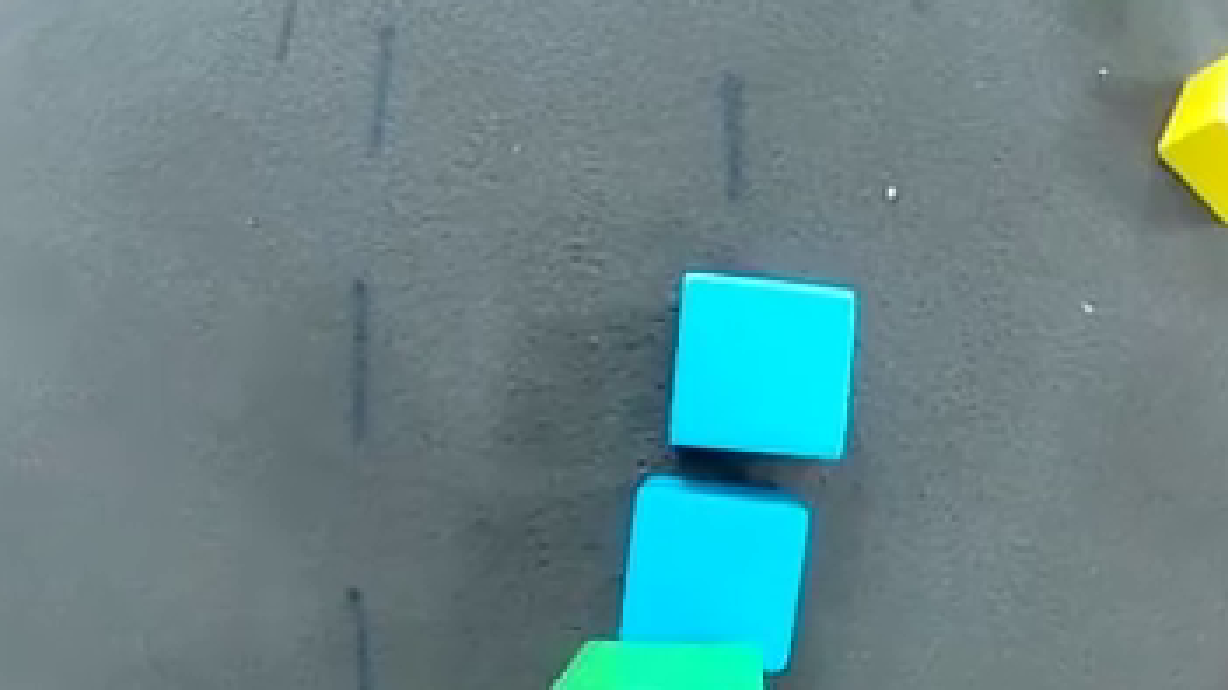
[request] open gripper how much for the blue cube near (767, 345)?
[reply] About 0.031 m.
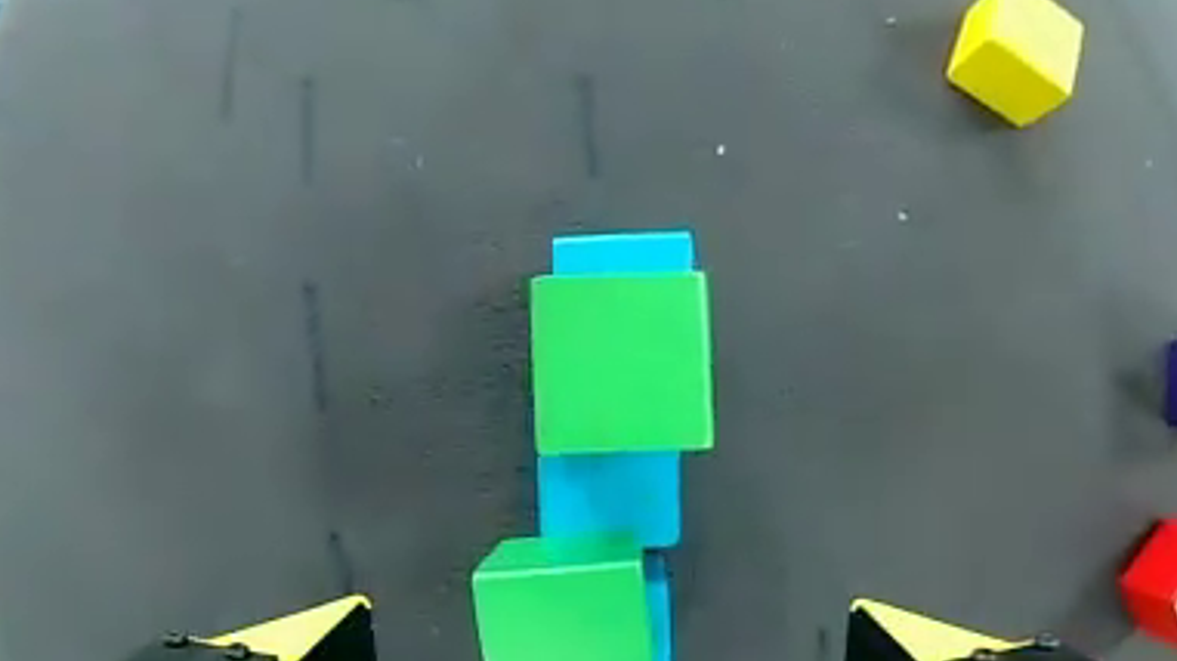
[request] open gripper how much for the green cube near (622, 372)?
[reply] About 0.030 m.
